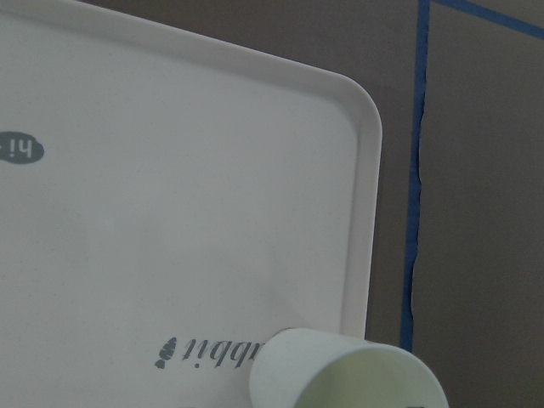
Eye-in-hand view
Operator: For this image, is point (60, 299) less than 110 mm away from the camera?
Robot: no
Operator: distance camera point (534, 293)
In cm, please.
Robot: about 29.6 cm
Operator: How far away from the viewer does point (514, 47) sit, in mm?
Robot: about 315 mm
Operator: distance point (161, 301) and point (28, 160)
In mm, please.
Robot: about 100 mm
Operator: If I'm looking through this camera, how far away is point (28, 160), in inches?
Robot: about 7.9 in
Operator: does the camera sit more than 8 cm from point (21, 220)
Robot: yes
